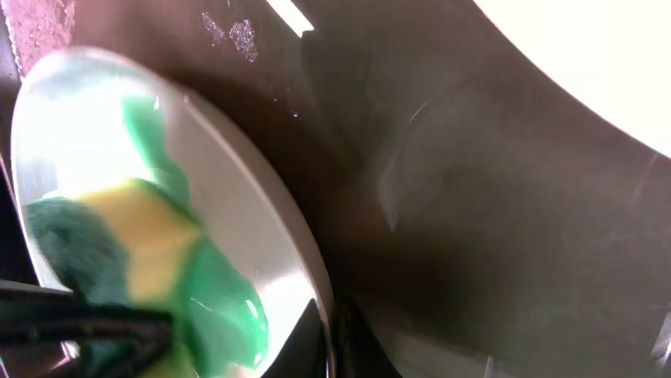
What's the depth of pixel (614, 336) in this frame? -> The estimated depth of pixel (614, 336) from the camera is 6.9 centimetres.
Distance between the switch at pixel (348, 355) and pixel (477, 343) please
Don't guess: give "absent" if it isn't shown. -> absent
